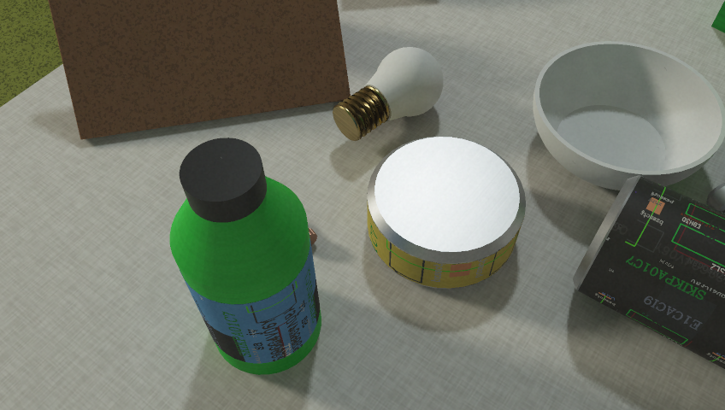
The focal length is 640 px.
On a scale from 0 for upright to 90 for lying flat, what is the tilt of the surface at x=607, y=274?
20°
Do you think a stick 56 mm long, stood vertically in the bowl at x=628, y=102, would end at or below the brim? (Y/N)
N
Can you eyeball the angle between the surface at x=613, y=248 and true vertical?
42°
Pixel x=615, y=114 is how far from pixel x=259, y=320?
275 mm
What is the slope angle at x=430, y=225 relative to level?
0°
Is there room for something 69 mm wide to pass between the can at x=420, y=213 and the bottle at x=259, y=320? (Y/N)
N
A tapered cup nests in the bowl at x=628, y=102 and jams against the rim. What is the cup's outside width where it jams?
102 mm
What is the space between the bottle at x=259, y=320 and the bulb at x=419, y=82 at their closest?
93 mm
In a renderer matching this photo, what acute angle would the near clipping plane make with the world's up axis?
54°
